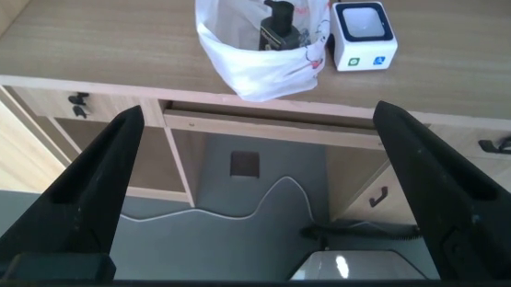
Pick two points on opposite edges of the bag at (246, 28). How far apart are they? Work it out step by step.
Physical size ≈ 20.8 cm
Endpoints: (196, 28), (330, 28)
Size in pixels = 330 - 196 = 134 px
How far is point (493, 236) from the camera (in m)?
0.071
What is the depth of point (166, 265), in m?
1.027
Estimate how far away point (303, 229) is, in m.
1.072
